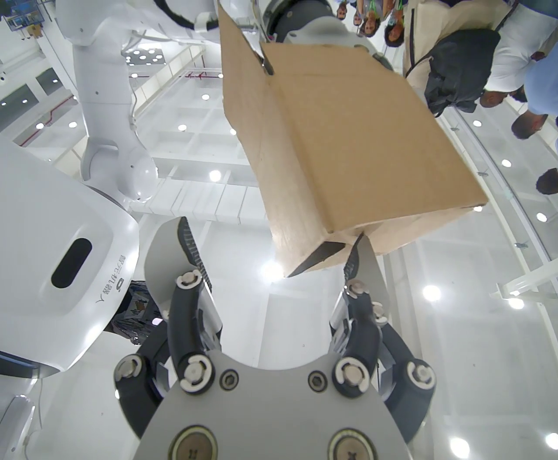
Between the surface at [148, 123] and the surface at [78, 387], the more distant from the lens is the surface at [148, 123].
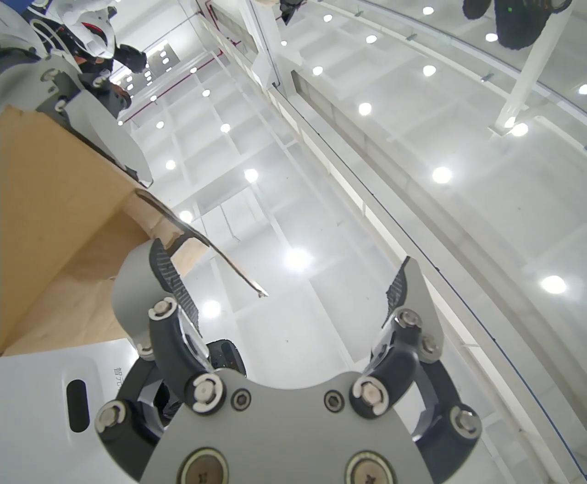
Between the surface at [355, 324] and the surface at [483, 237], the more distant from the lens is the surface at [355, 324].
